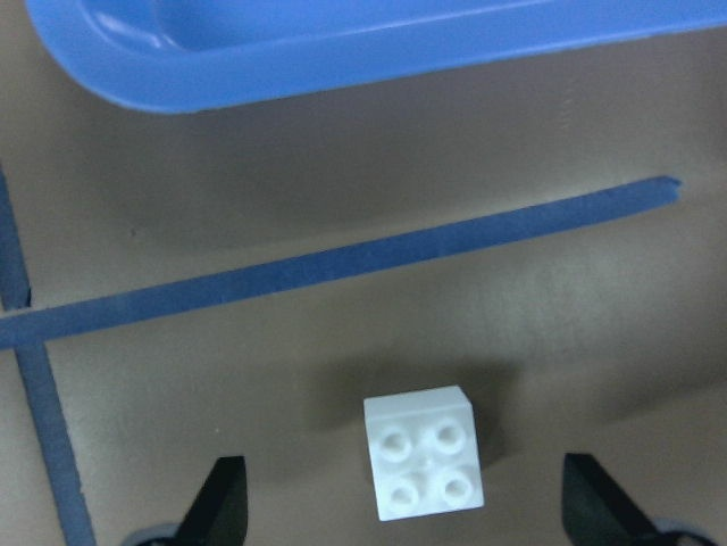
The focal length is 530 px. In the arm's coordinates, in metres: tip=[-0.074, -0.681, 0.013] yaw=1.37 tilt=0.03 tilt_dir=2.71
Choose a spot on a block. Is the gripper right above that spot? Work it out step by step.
Block: pixel (423, 465)
Where the gripper would land: (407, 463)
Gap right in the image ≈ 0.004 m
Gap up in the image ≈ 0.002 m
Image right, in the arm's axes = (cos(yaw), sin(yaw)) = (cos(1.37), sin(1.37)) = (0.199, 0.980)
Image up, in the arm's axes = (-sin(yaw), cos(yaw)) = (-0.980, 0.199)
Move = gap right * image right + gap up * image up = 0.004 * (0.199, 0.980) + 0.002 * (-0.980, 0.199) = (-0.001, 0.004) m
Target = tip + move = (-0.074, -0.681) + (-0.001, 0.004) = (-0.075, -0.677) m
Distance to move = sqrt((-0.001)^2 + 0.004^2) = 0.004 m
Lined up (within 0.02 m)? 0.004 < 0.02, so yes
